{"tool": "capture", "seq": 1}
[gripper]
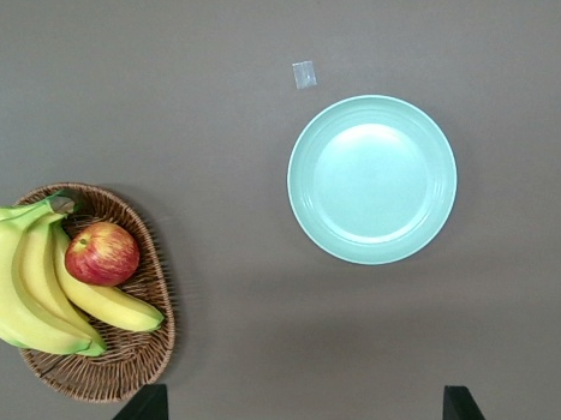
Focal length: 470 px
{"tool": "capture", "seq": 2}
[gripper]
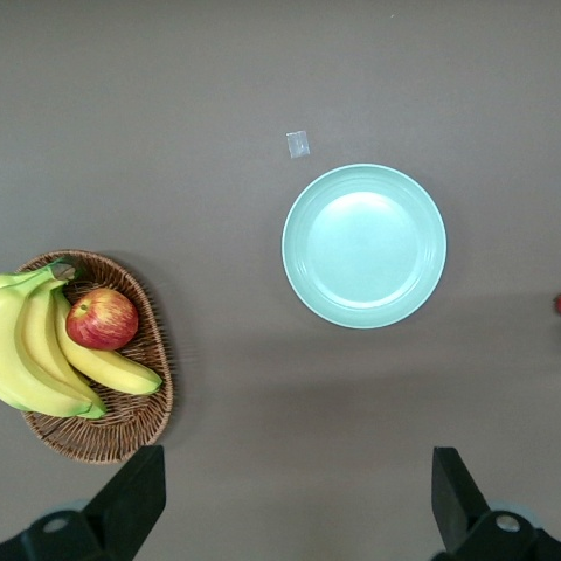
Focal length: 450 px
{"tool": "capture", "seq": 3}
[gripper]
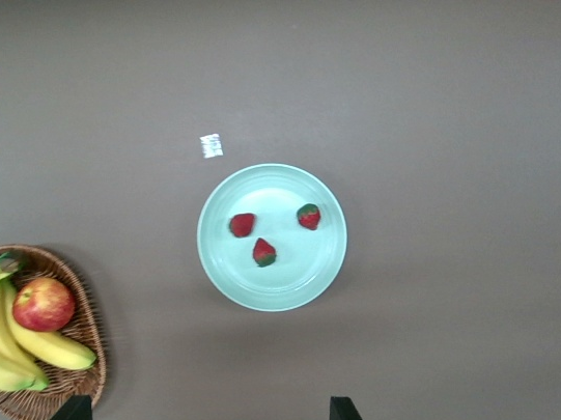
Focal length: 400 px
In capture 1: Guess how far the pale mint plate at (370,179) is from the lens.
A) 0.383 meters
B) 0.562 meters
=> B)
